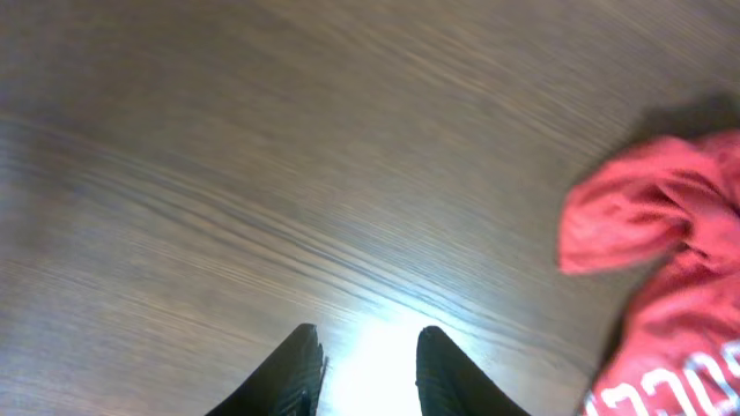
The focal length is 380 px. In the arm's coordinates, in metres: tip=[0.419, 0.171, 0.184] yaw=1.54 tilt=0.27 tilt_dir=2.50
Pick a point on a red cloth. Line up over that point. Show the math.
Red cloth: at (653, 207)
Where the gripper would land: (328, 200)
Offset right in the image ≈ 0.263 m
Offset up in the image ≈ -0.009 m
Image right, in the arm's axes = (cos(yaw), sin(yaw)) = (cos(1.54), sin(1.54)) = (0.031, 1.000)
Image up, in the arm's axes = (-sin(yaw), cos(yaw)) = (-1.000, 0.031)
Move = offset right × image right + offset up × image up = 0.263 × (0.031, 1.000) + (-0.009) × (-1.000, 0.031) = (0.017, 0.263) m
Target = tip + move = (0.419, 0.171) + (0.017, 0.263) = (0.436, 0.434) m
Distance to move = √(0.017² + 0.263²) = 0.264 m
Lined up before moving (within 0.02 m)? 0.264 ≥ 0.02, so no
